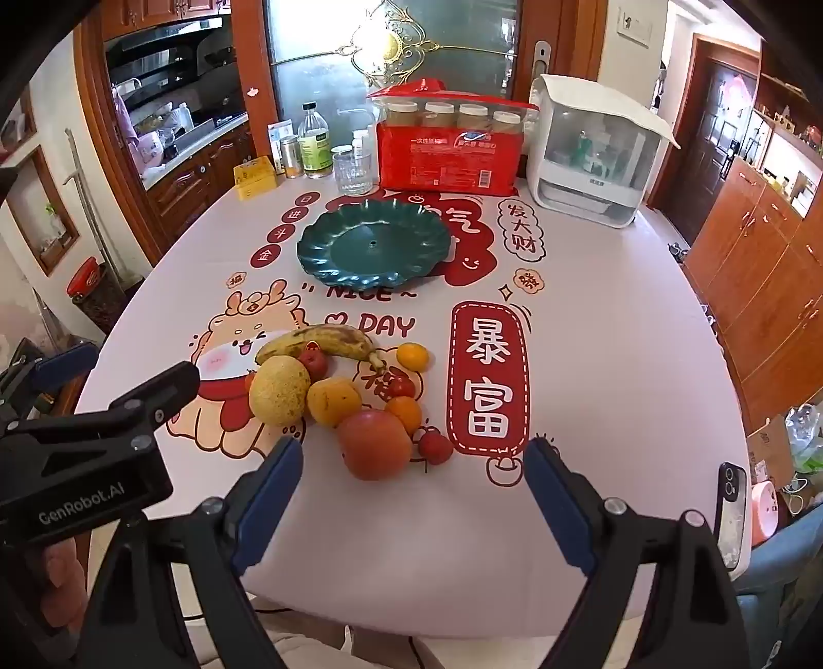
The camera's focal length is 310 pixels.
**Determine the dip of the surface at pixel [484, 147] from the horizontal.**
90 deg

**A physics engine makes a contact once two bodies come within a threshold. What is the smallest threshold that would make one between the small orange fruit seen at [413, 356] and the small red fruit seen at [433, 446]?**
3.0 inches

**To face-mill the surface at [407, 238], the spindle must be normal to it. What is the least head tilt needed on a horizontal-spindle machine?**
86 deg

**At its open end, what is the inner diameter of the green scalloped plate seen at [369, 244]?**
8.4 inches

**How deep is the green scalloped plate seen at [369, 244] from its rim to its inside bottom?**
0.7 inches

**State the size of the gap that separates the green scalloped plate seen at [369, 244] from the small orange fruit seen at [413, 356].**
4.1 inches

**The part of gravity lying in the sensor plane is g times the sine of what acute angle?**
37 deg

